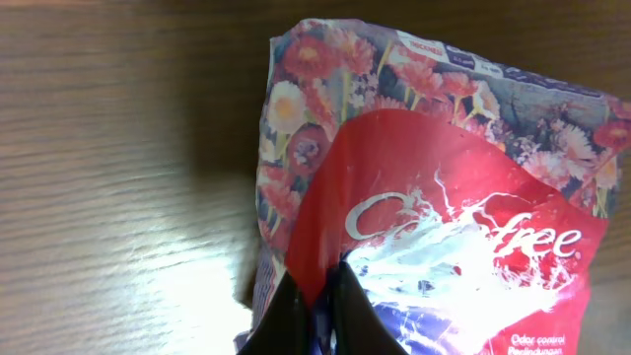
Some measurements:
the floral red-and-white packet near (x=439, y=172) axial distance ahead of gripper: 15 mm
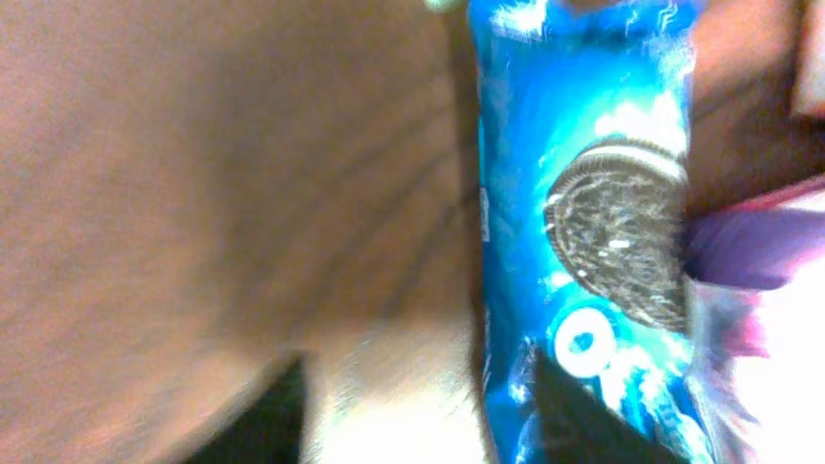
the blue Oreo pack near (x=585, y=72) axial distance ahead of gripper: 47 mm
